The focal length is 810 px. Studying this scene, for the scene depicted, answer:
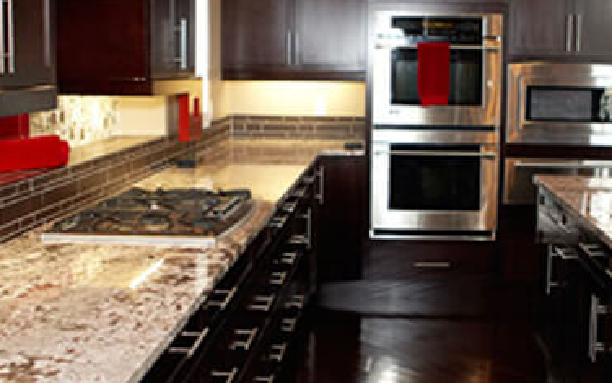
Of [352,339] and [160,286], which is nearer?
[160,286]

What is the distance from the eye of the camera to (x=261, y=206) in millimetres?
3122

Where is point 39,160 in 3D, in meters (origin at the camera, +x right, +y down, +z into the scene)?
(-0.88, -0.11, 2.76)

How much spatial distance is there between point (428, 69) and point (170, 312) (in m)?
3.40

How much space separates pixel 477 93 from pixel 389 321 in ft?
4.87

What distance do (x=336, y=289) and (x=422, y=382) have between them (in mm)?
1445

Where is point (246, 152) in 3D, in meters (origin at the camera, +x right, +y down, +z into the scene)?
(-0.35, -0.24, 4.95)

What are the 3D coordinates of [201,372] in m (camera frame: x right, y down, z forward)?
(-0.25, 0.43, 2.01)

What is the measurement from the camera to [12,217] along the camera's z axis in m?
2.53

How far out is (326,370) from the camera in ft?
12.7

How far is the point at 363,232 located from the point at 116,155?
6.76ft

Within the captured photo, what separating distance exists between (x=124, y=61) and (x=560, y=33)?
295cm

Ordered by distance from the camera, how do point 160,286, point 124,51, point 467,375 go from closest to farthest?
point 160,286 < point 124,51 < point 467,375

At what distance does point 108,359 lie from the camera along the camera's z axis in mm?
1538

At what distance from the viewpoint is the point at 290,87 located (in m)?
5.62

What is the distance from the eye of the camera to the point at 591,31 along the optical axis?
4.92m

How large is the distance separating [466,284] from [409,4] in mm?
1781

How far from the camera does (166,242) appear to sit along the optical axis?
2473 mm

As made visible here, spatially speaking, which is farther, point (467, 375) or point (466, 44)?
point (466, 44)

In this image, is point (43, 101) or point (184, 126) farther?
point (184, 126)

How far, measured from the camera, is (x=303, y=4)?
17.0 ft

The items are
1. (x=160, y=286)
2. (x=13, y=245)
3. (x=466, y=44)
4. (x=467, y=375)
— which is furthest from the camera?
(x=466, y=44)

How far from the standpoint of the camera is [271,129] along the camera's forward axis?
5659 millimetres
